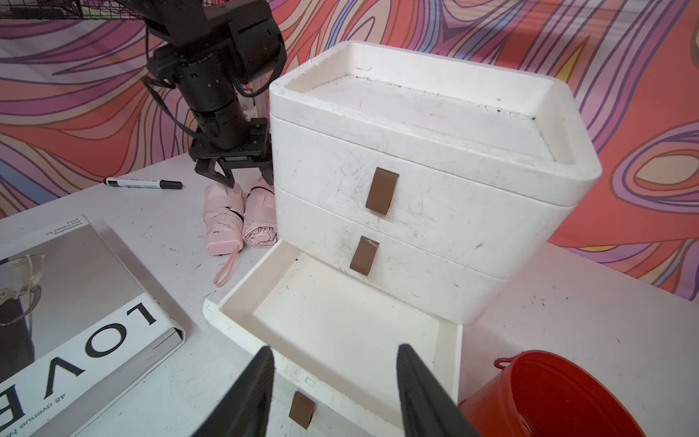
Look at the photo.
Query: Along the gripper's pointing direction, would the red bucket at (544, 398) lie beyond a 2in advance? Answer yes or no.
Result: Yes.
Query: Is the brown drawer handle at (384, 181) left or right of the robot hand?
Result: right
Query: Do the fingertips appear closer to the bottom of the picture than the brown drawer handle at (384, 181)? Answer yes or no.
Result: Yes.
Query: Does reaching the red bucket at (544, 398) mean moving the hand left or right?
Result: right
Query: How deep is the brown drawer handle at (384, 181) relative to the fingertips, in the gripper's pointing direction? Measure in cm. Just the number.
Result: 14
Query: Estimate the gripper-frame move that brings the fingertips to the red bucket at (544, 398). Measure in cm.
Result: 20 right, then 16 down, then 8 forward
